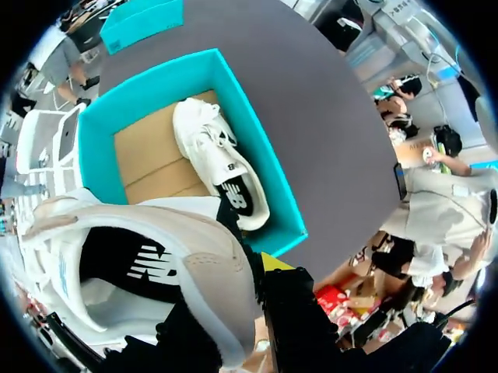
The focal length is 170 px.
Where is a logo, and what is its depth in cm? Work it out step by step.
Location: (237, 201)
Opposite edges: (228, 184), (241, 208)
Size in pixels = √((241 − 228)² + (208 − 184)²) = 27 px
Real size ≈ 5.0 cm
Distance from the camera = focal length × real size / size in pixels = 170 × 5.0 / 27 = 31.5 cm
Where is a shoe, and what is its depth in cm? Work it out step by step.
Location: (206, 140)
Opposite edges: (199, 176), (239, 154)
Size in pixels = √((239 − 199)² + (176 − 154)²) = 46 px
Real size ≈ 7.3 cm
Distance from the camera = focal length × real size / size in pixels = 170 × 7.3 / 46 = 27.0 cm
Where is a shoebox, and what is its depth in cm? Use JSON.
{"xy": [132, 163], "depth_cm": 30.2}
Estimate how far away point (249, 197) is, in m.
0.31
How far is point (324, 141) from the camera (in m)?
0.41
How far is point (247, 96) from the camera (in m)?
0.37
